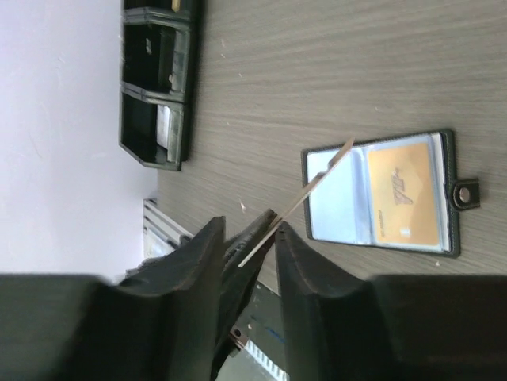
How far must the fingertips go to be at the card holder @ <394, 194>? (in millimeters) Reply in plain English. The distance from the fingertips to the card holder @ <394, 194> is 175 mm.
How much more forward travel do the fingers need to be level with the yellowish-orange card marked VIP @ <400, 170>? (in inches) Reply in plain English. The remaining forward travel before the fingers are even with the yellowish-orange card marked VIP @ <400, 170> is 4.0 in.
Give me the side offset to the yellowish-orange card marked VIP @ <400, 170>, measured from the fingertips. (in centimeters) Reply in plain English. The TCP must translate sideways to align with the yellowish-orange card marked VIP @ <400, 170>, by 12.7 cm to the right.
